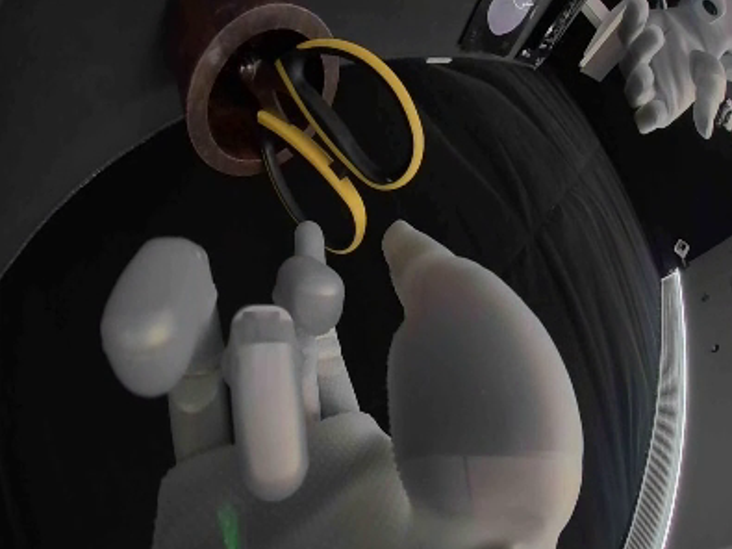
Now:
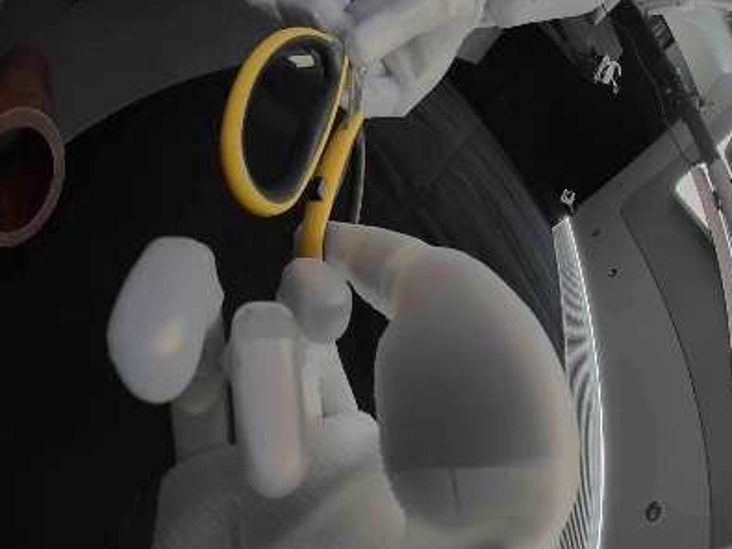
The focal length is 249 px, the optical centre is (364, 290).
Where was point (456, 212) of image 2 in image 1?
[577, 243]
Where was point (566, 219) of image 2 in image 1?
[676, 272]
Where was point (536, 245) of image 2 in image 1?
[644, 293]
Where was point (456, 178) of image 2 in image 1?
[578, 206]
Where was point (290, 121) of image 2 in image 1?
[426, 116]
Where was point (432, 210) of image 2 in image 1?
[556, 236]
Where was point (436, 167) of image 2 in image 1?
[561, 190]
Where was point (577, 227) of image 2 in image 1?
[687, 286]
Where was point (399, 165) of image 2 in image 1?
[527, 182]
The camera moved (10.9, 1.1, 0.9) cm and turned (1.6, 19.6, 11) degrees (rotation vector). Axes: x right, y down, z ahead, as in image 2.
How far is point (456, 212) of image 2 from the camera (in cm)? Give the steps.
Same point in image 1: (577, 243)
Lens distortion: too large to triangulate
Estimated depth ≈ 104.8 cm
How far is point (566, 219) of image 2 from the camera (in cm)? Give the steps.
Same point in image 1: (676, 272)
Lens distortion: too large to triangulate
Estimated depth ≈ 184.7 cm
